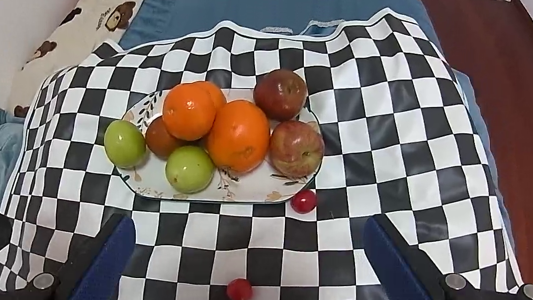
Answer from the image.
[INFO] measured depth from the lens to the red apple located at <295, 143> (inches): 13.4
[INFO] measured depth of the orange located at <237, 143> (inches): 13.4
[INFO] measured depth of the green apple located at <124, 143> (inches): 13.9
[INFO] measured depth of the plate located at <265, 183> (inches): 15.1
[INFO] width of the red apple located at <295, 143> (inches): 2.5
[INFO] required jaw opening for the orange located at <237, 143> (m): 0.067
